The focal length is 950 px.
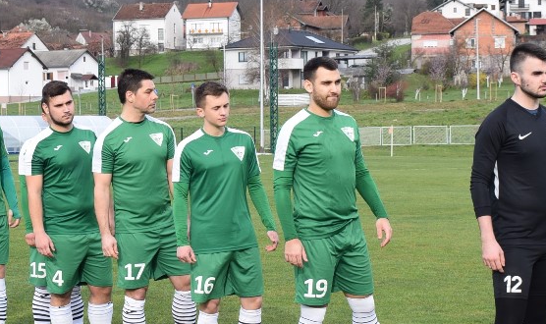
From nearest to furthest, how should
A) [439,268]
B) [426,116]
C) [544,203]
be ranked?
1. [544,203]
2. [439,268]
3. [426,116]

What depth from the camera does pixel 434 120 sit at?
189 ft

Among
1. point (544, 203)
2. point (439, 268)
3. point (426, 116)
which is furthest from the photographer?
point (426, 116)

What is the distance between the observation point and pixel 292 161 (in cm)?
682

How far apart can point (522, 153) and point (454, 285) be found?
591 centimetres

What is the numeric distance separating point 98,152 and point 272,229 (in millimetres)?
1553

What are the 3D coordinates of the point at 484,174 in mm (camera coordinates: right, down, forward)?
(1347, 79, 6134)

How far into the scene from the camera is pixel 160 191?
7763 mm

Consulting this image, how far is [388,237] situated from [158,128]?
7.19ft

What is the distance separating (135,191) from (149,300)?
3743 millimetres

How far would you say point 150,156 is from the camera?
770cm

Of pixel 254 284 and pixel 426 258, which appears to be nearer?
pixel 254 284

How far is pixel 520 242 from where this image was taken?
240 inches

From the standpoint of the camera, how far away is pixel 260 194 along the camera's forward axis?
24.6ft

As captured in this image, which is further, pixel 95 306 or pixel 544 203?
pixel 95 306

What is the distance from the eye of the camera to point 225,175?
7.28 metres

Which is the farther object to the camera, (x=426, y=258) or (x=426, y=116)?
(x=426, y=116)

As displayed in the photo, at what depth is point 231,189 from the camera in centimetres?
728

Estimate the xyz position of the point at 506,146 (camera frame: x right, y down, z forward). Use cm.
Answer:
(148, -10, 613)

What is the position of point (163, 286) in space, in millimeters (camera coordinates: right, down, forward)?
(-1412, 1603, 12159)

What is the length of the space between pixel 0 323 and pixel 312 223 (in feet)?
12.3

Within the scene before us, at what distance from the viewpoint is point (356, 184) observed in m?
7.07

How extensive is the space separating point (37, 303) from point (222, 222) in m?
2.27
